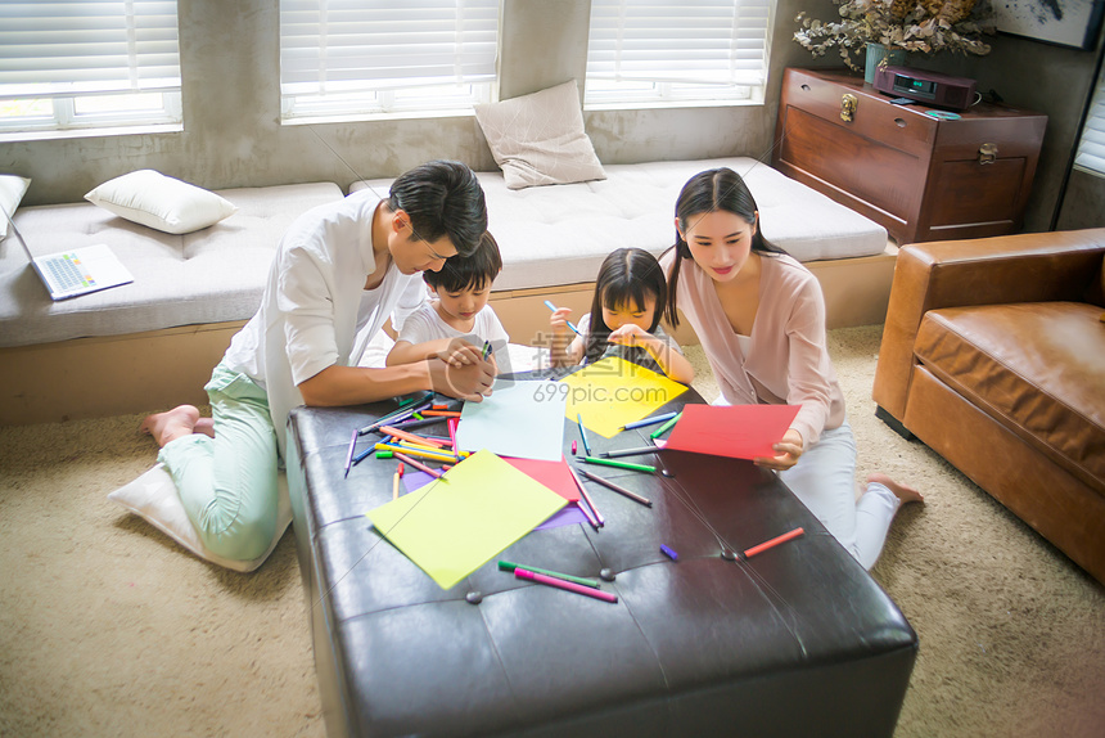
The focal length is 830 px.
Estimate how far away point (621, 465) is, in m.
1.416
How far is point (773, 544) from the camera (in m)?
1.258
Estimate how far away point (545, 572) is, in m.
1.166
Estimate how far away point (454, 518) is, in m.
1.264
